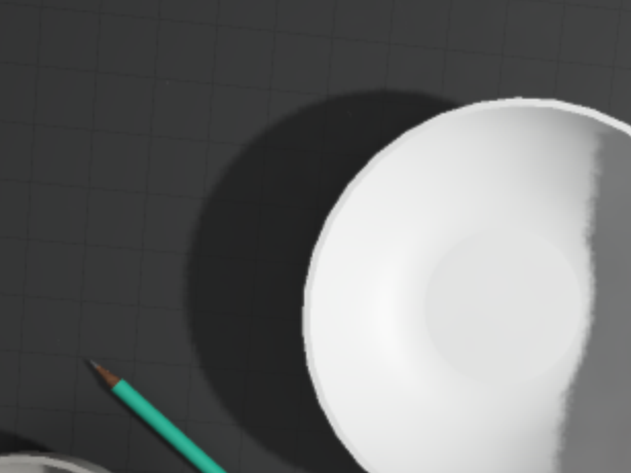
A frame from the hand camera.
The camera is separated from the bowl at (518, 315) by 379 mm.
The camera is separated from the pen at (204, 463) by 385 mm.
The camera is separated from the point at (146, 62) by 385 mm.
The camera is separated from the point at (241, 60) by 383 mm.
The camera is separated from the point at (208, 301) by 388 mm.
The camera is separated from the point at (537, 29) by 377 mm.
